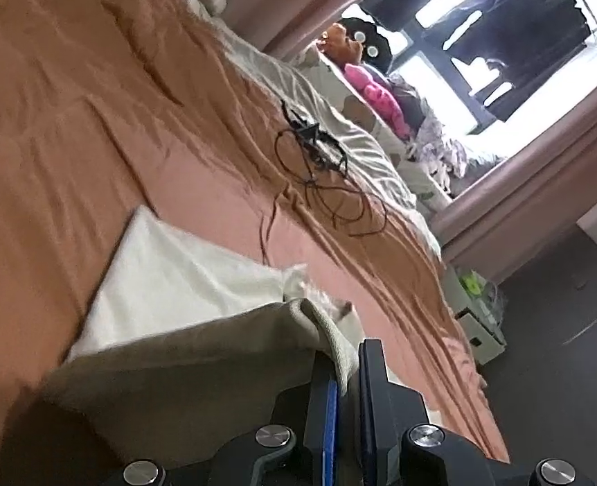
Seen from the camera, point (197, 3) lies at a depth of forty-one inches.
Between point (239, 238) and point (197, 118), the one more in the foreground is point (239, 238).
The actual distance between point (442, 209) and point (239, 238) is close to sixty-six inches.
